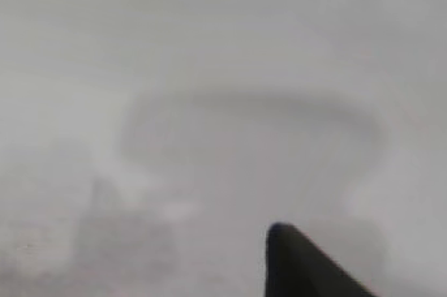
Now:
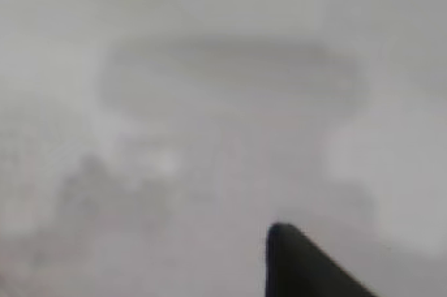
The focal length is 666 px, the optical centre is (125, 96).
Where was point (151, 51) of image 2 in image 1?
[148, 137]
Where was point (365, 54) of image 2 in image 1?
[375, 122]
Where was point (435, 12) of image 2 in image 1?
[444, 71]
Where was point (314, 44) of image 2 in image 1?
[319, 116]
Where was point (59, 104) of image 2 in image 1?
[57, 202]
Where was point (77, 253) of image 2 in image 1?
out of view
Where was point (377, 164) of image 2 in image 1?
[402, 241]
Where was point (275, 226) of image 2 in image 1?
on the gripper
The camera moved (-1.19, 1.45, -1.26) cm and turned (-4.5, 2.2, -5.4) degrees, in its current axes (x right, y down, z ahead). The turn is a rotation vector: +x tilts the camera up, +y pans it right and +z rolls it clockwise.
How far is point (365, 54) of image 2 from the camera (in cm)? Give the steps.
Same point in image 1: (375, 122)
Lens distortion: small
Corrected for the turn = (375, 122) rotated by (4.5, -2.2, 5.4) degrees = (345, 92)
Shift in y = 92 − 54 = 38 px
Pixels from centre = 92 − 96 = -4 px
Depth = (focal length × move down − pixels from centre × move ahead) / shift = (666 × 1.45 − (-4) × (-1.26)) / 38 = (965.7 − 5.04) / 38 = 960.66 / 38 = 25.3 cm
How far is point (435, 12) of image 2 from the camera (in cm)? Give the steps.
Same point in image 1: (444, 71)
Lens distortion: small
Corrected for the turn = (444, 71) rotated by (4.5, -2.2, 5.4) degrees = (418, 48)
Shift in y = 48 − 12 = 36 px
Pixels from centre = 48 − 96 = -48 px
Depth = (focal length × move down − pixels from centre × move ahead) / shift = (666 × 1.45 − (-48) × (-1.26)) / 36 = (965.7 − 60.48) / 36 = 905.22 / 36 = 25.1 cm
